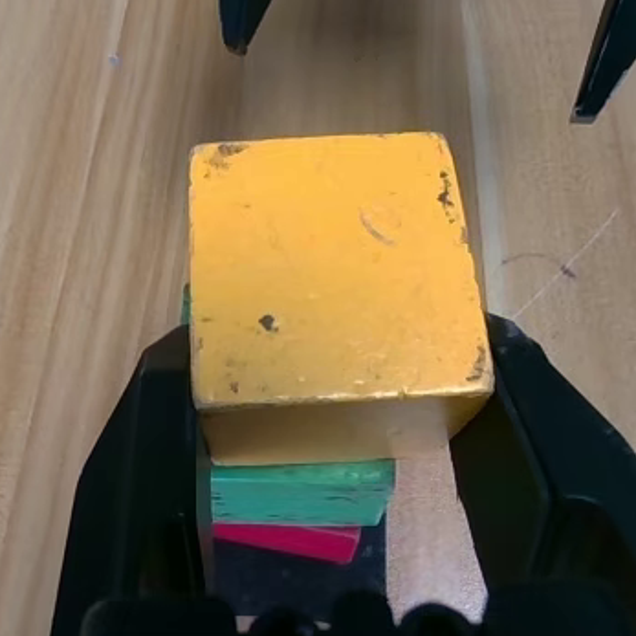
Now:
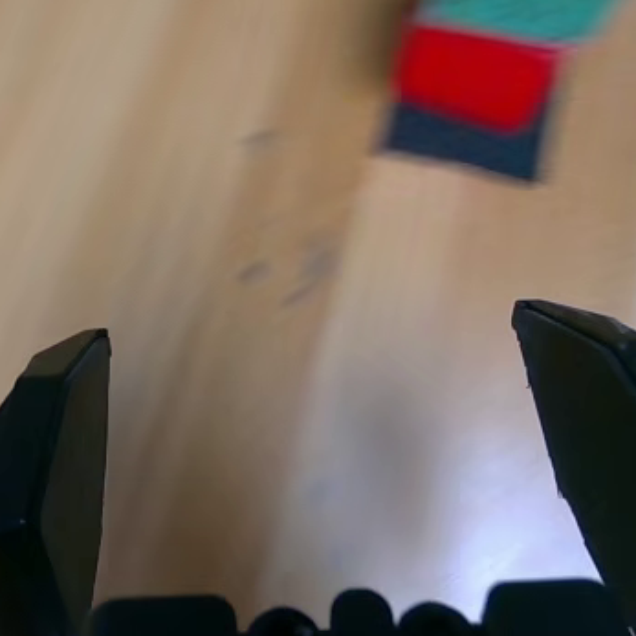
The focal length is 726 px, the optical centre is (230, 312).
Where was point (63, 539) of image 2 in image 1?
on the gripper
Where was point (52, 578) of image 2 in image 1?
on the gripper
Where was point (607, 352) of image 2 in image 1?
on the gripper
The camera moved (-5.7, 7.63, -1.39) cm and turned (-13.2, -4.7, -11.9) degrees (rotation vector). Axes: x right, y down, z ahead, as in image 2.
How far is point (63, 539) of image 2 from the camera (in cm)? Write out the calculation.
Match in image 1: it moves with the camera, so can't triangulate
Estimated depth ≈ 8.8 cm
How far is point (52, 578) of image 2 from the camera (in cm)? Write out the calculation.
Match in image 1: it moves with the camera, so can't triangulate
Estimated depth ≈ 8.2 cm
